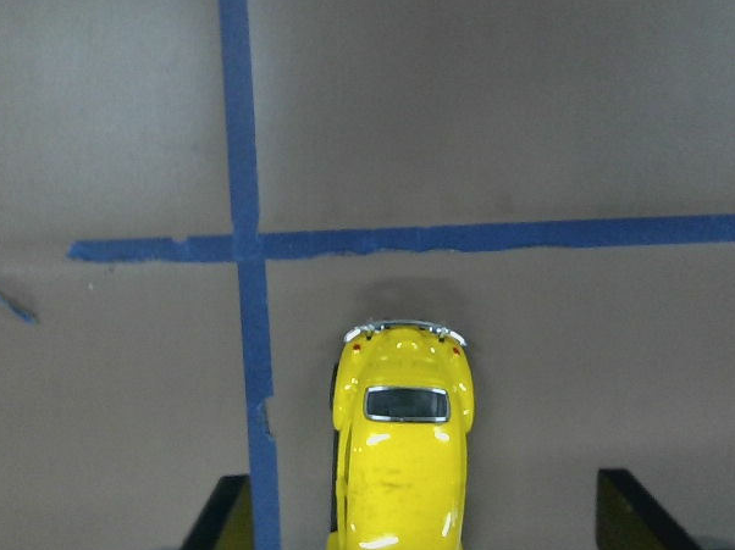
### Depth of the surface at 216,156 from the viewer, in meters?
About 0.201 m from the camera.

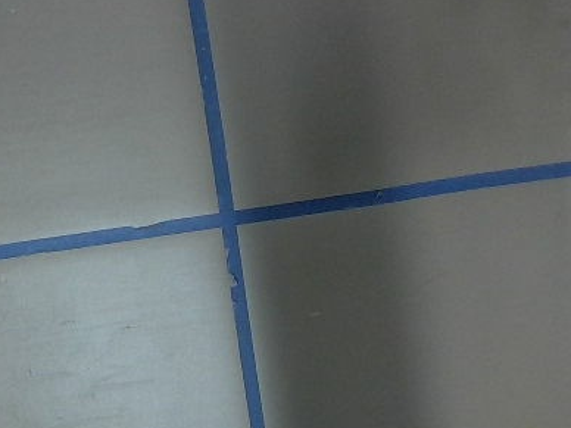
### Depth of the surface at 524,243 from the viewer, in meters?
About 0.474 m from the camera.

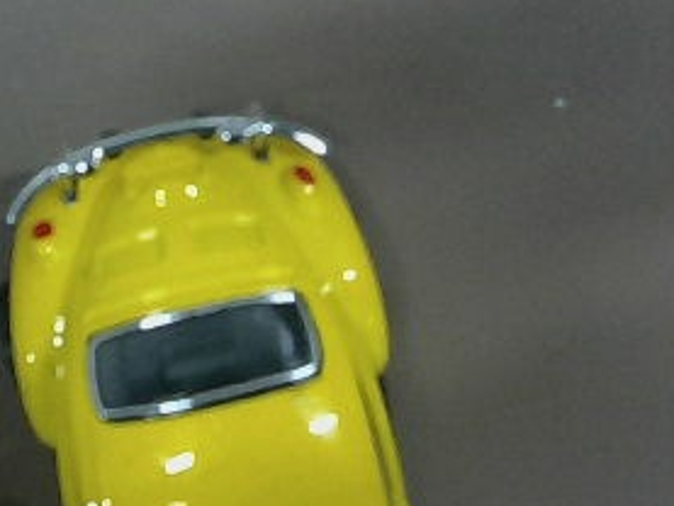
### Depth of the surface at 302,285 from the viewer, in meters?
About 0.132 m from the camera.

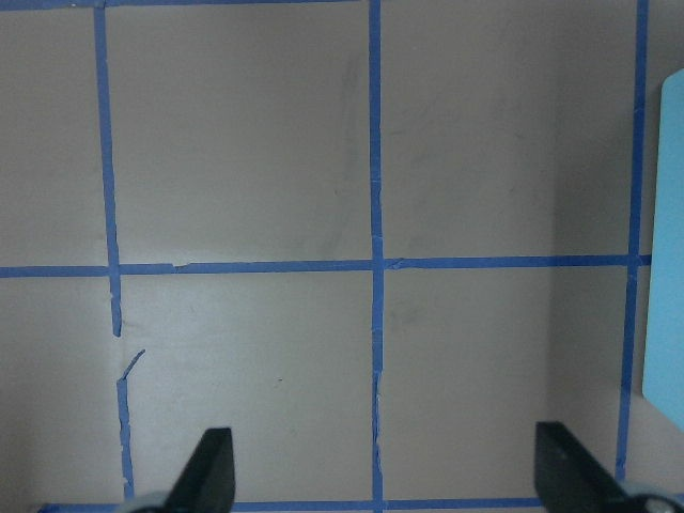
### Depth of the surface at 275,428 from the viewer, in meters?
About 0.480 m from the camera.

